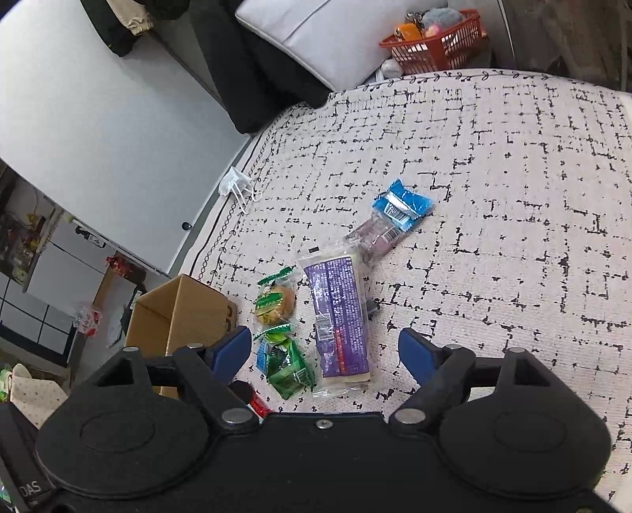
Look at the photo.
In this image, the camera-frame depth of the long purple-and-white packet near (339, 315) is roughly 0.24 m.
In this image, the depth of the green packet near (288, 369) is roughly 0.26 m.
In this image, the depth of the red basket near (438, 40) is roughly 0.33 m.
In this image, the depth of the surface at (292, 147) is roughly 0.47 m.
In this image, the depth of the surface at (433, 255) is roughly 0.26 m.
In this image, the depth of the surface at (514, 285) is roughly 0.20 m.
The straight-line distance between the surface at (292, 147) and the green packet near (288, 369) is 0.36 m.
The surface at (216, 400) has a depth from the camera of 0.06 m.
